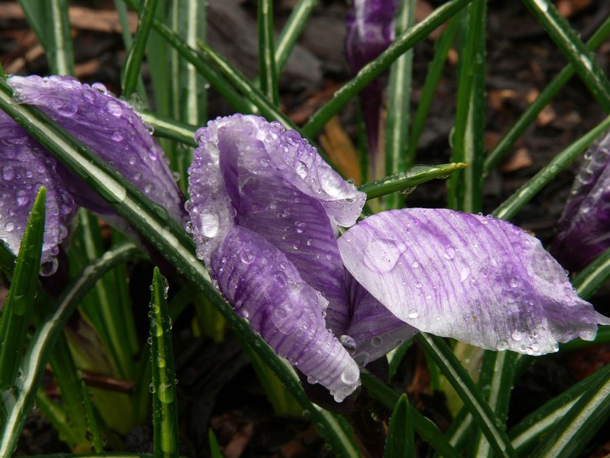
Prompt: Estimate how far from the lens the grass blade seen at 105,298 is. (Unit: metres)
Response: Roughly 0.14 m from the viewpoint.

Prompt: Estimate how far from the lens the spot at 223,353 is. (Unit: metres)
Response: Roughly 0.15 m from the viewpoint.

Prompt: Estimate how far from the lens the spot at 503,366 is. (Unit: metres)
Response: Roughly 0.12 m from the viewpoint.

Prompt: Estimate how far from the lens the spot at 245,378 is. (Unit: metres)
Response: Roughly 0.15 m from the viewpoint.

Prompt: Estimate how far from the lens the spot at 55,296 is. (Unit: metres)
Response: Roughly 0.12 m from the viewpoint.

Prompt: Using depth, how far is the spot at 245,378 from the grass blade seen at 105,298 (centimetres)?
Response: Best guess: 3 cm.

